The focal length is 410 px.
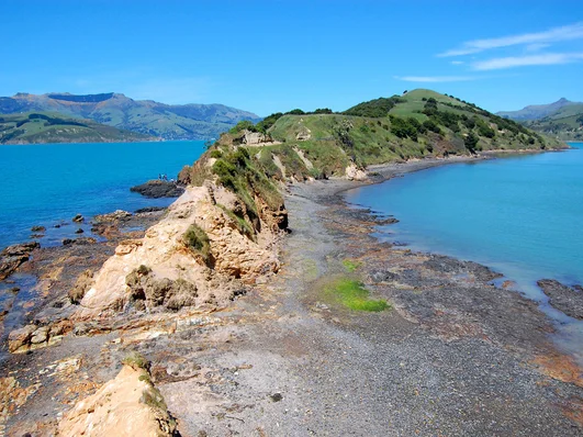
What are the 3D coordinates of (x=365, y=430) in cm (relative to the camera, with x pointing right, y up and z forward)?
(261, -756, 1458)

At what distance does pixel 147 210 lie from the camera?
57.5 metres

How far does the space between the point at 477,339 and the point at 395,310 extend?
16.0ft

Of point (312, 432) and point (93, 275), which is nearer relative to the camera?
point (312, 432)

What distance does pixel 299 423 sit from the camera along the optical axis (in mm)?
14762

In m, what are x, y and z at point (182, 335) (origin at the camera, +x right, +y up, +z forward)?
(-5.54, -5.96, 20.73)

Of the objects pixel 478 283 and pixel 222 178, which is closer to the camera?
pixel 478 283

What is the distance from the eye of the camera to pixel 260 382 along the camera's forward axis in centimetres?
1712

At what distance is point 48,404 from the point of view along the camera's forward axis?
15.5 meters

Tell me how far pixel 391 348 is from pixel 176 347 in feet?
34.6

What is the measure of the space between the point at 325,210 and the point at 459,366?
125 ft

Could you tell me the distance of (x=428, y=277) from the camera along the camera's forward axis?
1212 inches

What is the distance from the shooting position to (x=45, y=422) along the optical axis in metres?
14.5

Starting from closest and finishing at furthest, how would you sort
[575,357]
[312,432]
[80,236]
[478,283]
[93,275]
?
[312,432] → [575,357] → [93,275] → [478,283] → [80,236]

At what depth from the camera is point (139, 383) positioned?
12.8 metres

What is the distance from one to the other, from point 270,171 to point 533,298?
166ft

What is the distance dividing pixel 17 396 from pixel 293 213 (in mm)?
38419

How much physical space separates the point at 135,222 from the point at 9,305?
24929mm

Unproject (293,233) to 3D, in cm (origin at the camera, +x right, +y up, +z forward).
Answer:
(22, -153, 4207)

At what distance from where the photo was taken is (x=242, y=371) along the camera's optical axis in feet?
58.6

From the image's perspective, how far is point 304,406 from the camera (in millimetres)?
15680

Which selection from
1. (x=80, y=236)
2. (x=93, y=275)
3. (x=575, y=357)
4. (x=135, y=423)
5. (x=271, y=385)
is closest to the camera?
(x=135, y=423)

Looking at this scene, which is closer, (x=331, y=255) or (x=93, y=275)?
(x=93, y=275)
